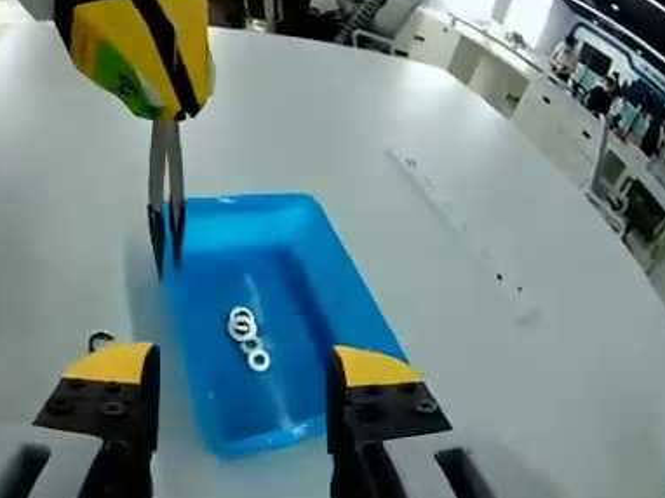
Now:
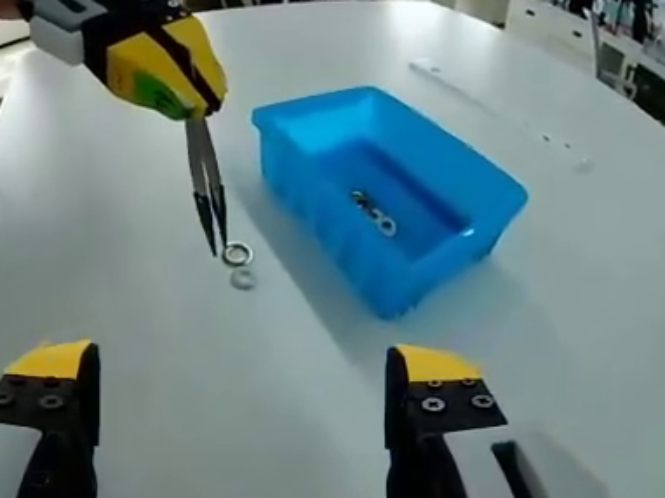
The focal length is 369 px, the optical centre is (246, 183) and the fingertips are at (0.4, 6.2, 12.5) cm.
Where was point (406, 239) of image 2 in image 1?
[274, 379]
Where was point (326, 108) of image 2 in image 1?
[243, 211]
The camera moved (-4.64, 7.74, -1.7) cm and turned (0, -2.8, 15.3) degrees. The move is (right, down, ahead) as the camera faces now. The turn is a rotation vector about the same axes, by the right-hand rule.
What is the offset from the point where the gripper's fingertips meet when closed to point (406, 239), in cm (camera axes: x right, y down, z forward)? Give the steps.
In image 1: (274, 379)
Lens distortion: too large to triangulate
Estimated depth ~ 22.7 cm
Right of the camera ~ 10.7 cm
Down from the camera ~ 3.7 cm
Offset = (right, down, depth) - fingertips = (10.7, 3.7, 22.7) - (0.4, 6.2, 12.5) = (10.3, -2.5, 10.2) cm
Between the fingers? no
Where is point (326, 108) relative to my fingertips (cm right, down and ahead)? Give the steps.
In image 1: (243, 211)
Lens distortion: small
Without the rotation = (243, 211) rotated by (0, 2.8, -15.3) degrees = (268, 208)
Parallax in y = 208 - 108 = 100 px
Pixels from centre = 208 - 183 = 25 px
Depth = (focal length * move down - pixels from centre * move ahead) / parallax = (369 * 7.74 - 25 * (-1.7)) / 100 = (2856.06 - (-42.5)) / 100 = 2898.56 / 100 = 29.0 cm
Right of the camera ~ 6.5 cm
Down from the camera ~ -6.1 cm
Offset = (right, down, depth) - fingertips = (6.5, -6.1, 29.0) - (0.4, 6.2, 12.5) = (6.1, -12.3, 16.5) cm
Between the fingers? no
